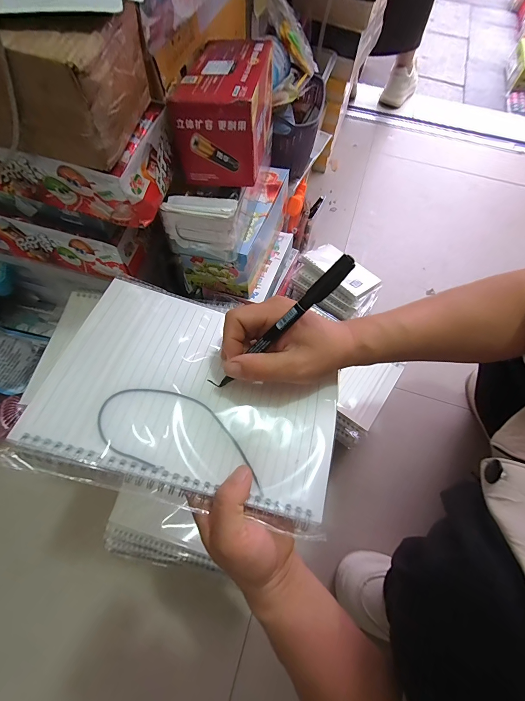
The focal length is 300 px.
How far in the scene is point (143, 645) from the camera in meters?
0.462

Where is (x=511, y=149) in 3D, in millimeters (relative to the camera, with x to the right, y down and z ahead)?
(812, -657, 989)

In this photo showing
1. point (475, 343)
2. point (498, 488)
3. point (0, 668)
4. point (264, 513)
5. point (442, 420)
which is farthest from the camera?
point (442, 420)

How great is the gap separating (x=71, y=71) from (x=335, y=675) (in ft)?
1.571

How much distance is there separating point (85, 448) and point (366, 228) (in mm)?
817

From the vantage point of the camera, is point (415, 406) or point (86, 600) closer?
point (86, 600)

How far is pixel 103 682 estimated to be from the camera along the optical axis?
0.425 meters

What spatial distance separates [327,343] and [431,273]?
25.96 inches

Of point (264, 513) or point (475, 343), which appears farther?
point (475, 343)

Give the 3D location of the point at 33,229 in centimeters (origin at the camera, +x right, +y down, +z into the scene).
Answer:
(-30.0, -15.8, 39.7)

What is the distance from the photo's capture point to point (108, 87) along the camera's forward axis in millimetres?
246

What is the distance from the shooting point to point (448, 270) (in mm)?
782

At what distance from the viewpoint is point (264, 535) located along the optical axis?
233 mm

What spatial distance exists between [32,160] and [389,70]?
120.0cm

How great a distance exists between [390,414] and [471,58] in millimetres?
2123

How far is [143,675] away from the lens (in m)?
0.447

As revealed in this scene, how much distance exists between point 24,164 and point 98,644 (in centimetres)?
62.8

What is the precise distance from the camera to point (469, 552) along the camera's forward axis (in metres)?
0.185

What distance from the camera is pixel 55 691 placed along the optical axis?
1.319 ft

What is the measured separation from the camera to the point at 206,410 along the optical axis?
264mm

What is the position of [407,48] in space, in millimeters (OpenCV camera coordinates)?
(462, -958, 962)

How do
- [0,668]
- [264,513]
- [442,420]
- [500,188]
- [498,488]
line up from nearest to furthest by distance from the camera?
1. [498,488]
2. [264,513]
3. [0,668]
4. [442,420]
5. [500,188]

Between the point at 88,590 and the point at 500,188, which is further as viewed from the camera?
the point at 500,188
